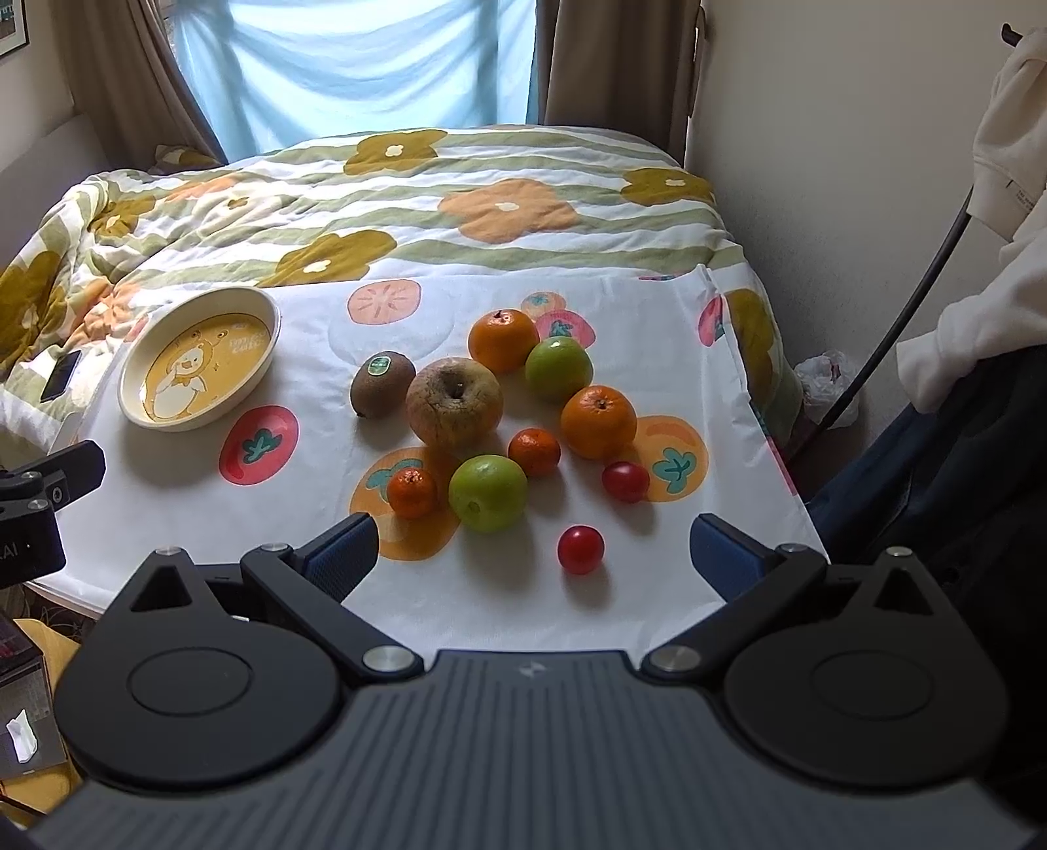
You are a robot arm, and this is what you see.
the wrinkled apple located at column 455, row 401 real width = 73 mm.
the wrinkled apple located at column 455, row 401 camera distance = 351 mm.
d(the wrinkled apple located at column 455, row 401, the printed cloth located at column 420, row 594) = 140 mm.
